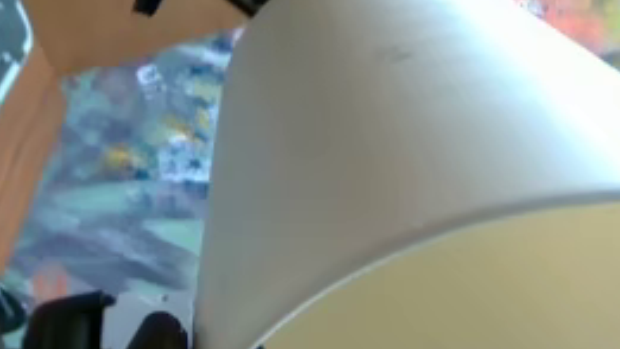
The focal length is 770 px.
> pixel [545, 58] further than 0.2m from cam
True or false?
false
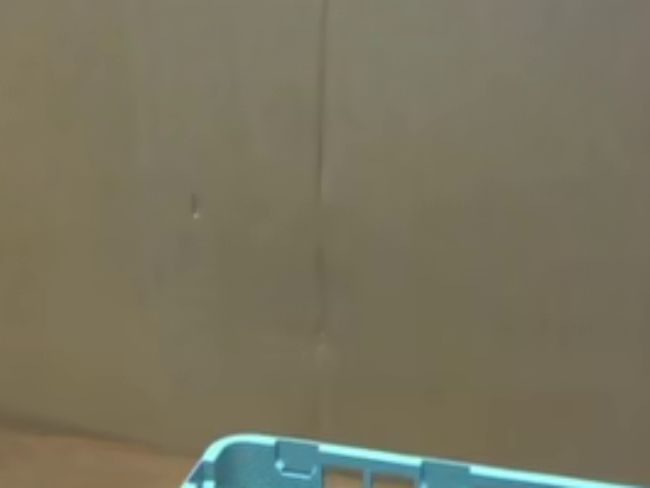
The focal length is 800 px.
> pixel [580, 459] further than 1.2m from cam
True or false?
false
